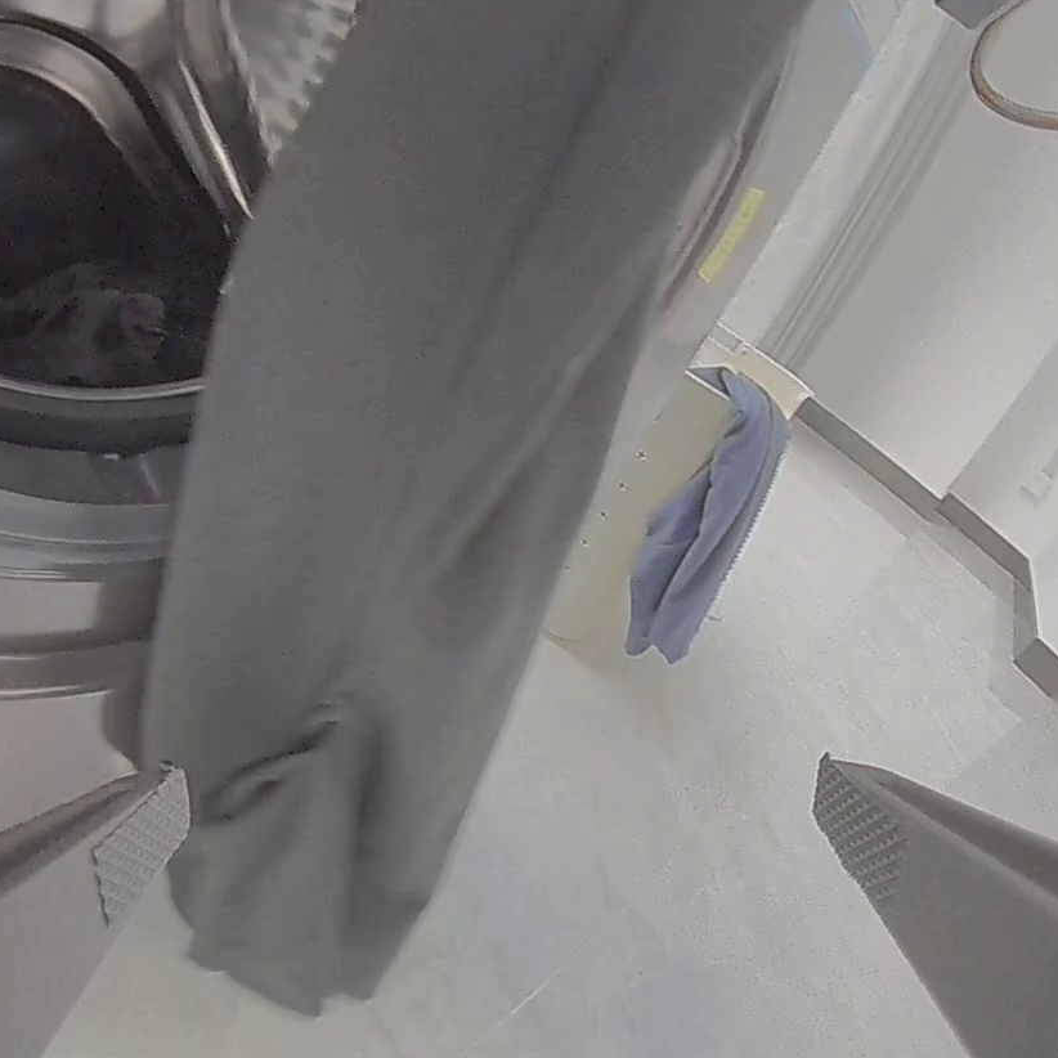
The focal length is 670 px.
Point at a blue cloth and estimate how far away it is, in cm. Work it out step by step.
Location: (698, 534)
Endpoints: (661, 505), (749, 534)
Size in the image = sqrt((749 - 661)^2 + (534 - 505)^2) = 93 px
True size ≈ 8.9 cm
Depth = focal length * true size / size in the image = 670 * 8.9 / 93 = 64.1 cm
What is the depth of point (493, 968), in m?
0.33
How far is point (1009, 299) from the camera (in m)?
1.75
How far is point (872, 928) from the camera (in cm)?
47.0
